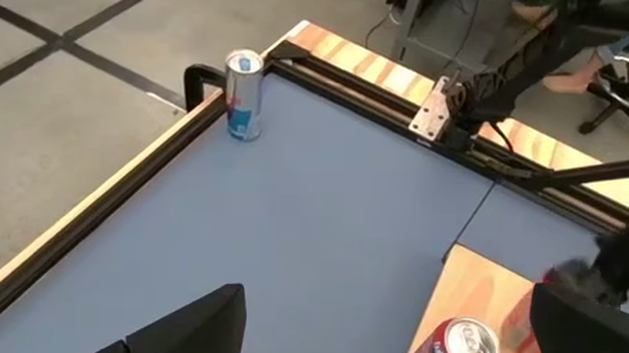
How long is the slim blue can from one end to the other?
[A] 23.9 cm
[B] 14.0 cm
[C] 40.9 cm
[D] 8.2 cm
[B]
